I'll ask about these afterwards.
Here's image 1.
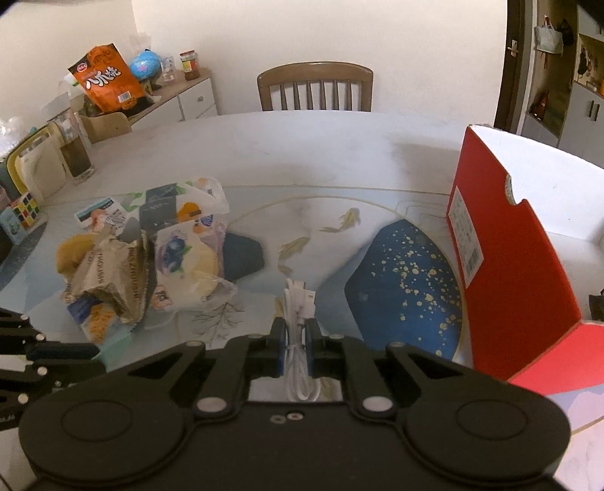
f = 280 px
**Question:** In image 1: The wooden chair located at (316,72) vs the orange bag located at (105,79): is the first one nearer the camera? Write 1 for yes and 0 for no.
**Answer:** 0

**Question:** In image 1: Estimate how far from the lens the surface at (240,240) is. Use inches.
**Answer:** Approx. 11.1 inches.

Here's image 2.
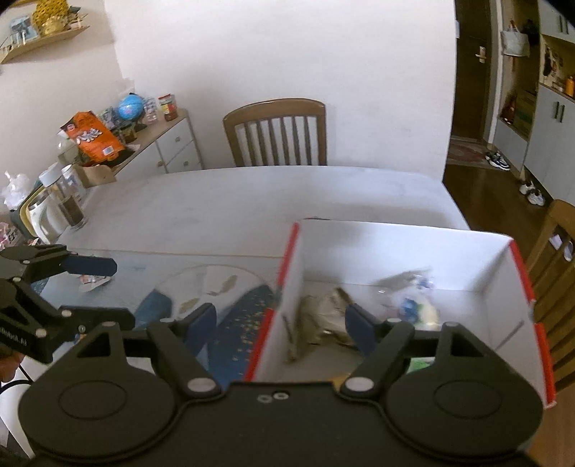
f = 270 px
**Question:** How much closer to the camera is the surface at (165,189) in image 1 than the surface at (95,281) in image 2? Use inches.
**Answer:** 6.1 inches.

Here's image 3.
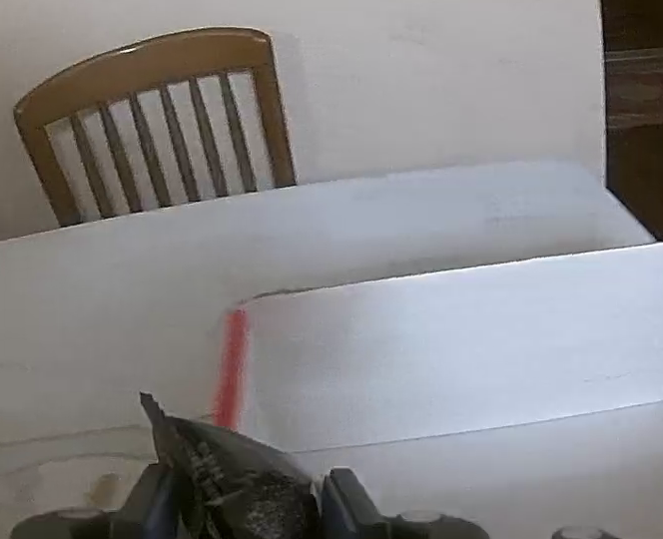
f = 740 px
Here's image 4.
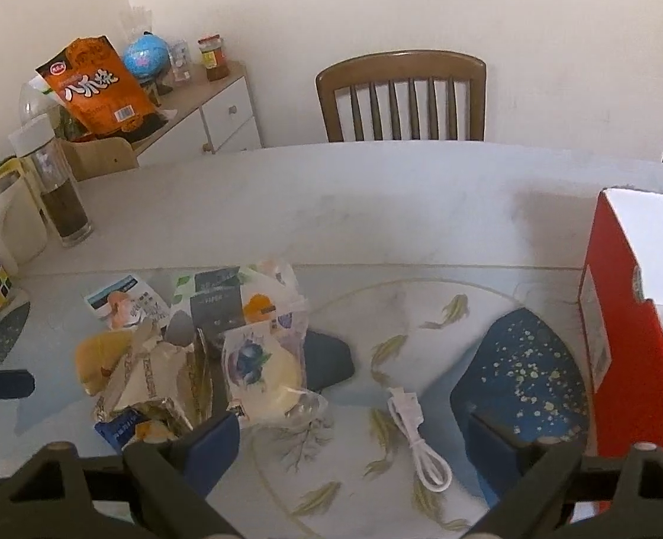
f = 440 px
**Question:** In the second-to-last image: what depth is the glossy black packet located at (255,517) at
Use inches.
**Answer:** Approx. 5.0 inches.

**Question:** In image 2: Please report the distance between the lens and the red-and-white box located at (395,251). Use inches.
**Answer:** Approx. 12.1 inches.

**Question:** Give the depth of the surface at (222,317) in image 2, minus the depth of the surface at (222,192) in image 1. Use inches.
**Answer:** 1.9 inches.

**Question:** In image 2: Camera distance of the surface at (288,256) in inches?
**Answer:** Approx. 11.0 inches.

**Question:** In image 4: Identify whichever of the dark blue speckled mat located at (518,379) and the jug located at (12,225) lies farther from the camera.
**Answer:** The jug.

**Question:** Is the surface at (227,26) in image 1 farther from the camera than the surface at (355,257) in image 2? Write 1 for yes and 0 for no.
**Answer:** 1

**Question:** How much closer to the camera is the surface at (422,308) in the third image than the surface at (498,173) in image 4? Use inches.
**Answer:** 6.3 inches.

